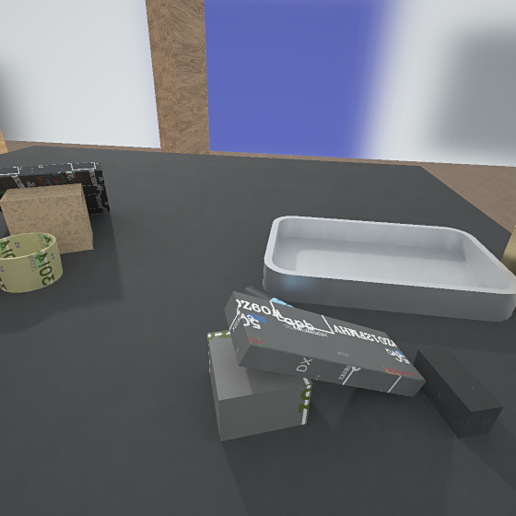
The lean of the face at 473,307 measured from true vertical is 0 degrees.
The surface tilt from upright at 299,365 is 0 degrees.
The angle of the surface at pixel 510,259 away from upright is 0 degrees.
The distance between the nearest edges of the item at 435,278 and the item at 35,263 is 7 inches.
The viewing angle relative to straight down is 62 degrees.
